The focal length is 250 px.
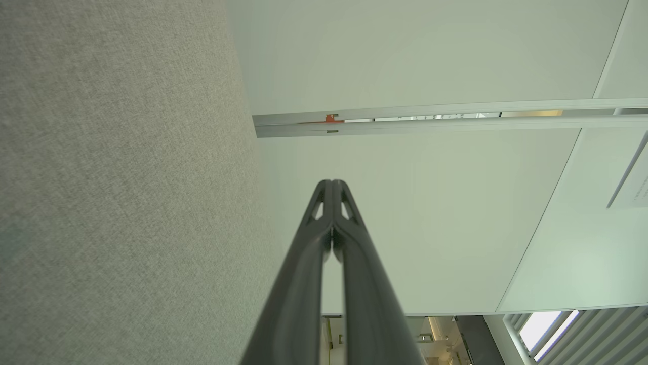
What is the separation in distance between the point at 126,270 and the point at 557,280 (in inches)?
56.48

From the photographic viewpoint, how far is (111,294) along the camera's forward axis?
5.91 inches

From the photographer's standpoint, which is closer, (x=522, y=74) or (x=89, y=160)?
(x=89, y=160)

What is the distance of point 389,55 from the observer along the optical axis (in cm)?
63.6

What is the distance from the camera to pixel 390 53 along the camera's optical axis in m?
0.63

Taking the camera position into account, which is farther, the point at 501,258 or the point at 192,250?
the point at 501,258

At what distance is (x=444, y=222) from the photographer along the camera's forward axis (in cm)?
88.5

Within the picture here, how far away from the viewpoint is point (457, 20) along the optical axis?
584mm

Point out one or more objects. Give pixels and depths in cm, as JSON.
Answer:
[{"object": "felt-like tabletop", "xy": [112, 193], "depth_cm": 15.3}]

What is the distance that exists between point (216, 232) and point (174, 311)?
8.7 cm

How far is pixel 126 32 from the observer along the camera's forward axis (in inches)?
6.51

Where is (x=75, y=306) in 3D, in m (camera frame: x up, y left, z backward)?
(-0.076, 0.141, -0.129)

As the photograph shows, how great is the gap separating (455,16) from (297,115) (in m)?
0.47

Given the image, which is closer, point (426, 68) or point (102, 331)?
point (102, 331)

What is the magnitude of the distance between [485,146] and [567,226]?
1.634 feet

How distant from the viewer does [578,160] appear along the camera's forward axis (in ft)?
2.41

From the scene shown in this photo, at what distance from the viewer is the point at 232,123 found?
12.60 inches

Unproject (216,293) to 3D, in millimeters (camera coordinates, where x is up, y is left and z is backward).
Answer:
(-132, 119, -267)
